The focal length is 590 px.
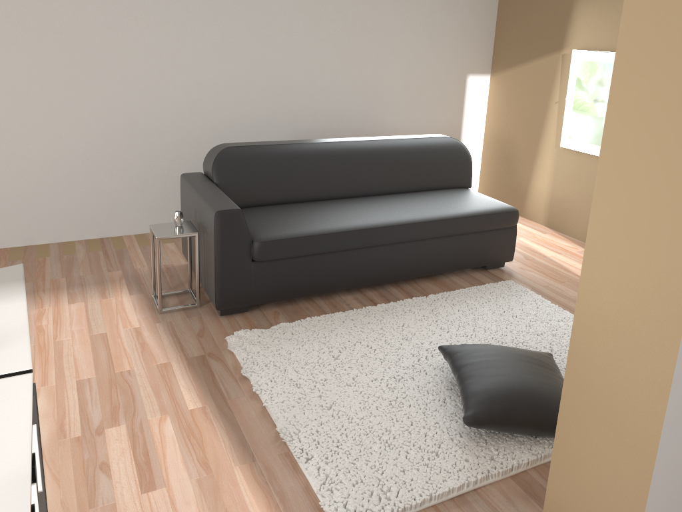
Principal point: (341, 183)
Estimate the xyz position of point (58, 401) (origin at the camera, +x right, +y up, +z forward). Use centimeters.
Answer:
(-123, -95, 257)

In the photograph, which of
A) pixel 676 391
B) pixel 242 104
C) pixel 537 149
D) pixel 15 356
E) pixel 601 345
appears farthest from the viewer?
pixel 537 149

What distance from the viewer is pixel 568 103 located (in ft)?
16.2

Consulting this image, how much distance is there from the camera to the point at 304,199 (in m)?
4.00

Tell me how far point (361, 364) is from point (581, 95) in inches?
123

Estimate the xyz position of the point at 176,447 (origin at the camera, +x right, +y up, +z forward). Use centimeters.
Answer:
(-65, -104, 232)

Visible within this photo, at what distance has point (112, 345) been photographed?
3.02 meters

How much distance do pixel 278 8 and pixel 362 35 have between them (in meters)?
0.80

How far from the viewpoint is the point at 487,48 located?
571cm

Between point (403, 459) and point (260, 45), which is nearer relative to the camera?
point (403, 459)

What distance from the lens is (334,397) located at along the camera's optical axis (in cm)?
262

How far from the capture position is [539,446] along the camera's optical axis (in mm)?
2369

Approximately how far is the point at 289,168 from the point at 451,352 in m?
1.75

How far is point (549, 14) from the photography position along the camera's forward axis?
16.7 feet

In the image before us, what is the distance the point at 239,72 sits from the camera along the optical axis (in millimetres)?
4680

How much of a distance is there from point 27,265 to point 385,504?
302 centimetres

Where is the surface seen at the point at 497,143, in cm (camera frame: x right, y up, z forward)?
(155, 39, 579)

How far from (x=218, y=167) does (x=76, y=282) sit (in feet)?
3.79

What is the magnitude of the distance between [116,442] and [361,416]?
1.00 meters

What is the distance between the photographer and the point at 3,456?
1.27 m

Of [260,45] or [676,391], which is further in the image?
[260,45]

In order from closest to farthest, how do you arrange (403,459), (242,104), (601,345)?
(601,345)
(403,459)
(242,104)

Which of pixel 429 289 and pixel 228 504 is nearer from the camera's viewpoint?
pixel 228 504
